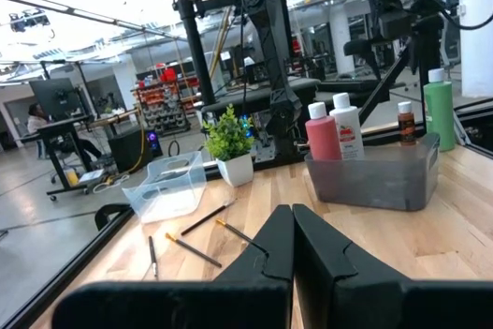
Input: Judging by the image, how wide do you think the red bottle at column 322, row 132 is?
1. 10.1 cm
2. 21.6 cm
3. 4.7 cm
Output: 3.
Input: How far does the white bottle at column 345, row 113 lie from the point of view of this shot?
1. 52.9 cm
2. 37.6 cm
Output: 1.
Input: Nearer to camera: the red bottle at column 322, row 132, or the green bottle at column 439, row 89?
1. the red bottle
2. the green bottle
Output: 1.
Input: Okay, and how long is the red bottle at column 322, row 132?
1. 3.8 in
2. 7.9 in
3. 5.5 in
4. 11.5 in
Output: 1.
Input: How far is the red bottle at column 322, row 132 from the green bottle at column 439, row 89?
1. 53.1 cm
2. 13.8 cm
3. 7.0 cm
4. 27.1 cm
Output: 4.
